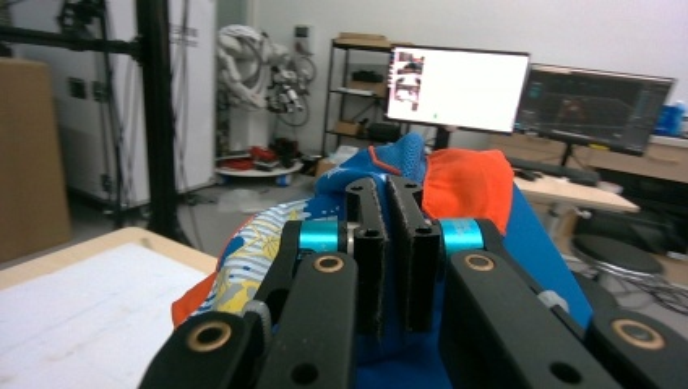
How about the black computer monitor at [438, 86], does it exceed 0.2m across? yes
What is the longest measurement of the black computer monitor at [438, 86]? 0.590m
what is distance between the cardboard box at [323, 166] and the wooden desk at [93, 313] 2.269m
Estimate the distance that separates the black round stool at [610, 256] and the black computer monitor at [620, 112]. 0.623m
